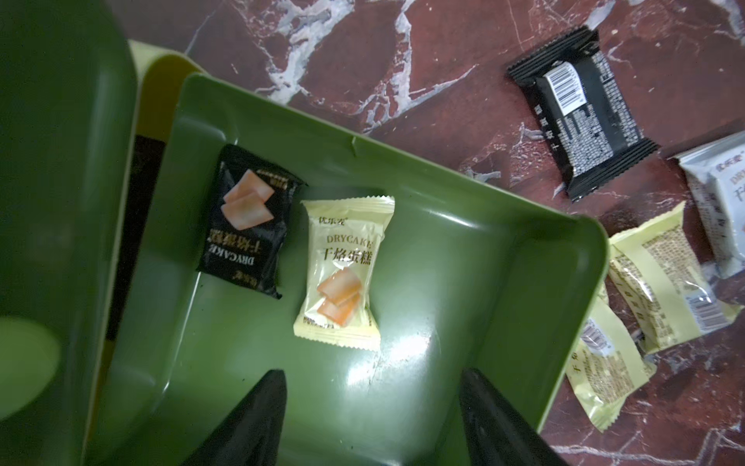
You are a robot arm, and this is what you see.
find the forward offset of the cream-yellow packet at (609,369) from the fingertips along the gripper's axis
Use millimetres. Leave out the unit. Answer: 39
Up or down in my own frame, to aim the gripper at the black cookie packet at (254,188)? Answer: up
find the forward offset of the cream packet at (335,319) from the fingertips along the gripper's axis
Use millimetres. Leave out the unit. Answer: 55
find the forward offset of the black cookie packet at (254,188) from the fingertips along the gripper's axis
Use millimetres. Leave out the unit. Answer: 81
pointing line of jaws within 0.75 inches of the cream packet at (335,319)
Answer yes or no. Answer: no
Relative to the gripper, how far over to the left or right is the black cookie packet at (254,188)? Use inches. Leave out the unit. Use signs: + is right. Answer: -2.6
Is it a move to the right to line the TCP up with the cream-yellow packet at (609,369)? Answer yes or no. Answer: yes
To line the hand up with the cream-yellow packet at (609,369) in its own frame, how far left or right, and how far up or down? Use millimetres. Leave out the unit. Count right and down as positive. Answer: 138, 47
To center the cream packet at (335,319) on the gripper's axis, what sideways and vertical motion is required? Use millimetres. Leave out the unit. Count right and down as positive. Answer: -22, 26
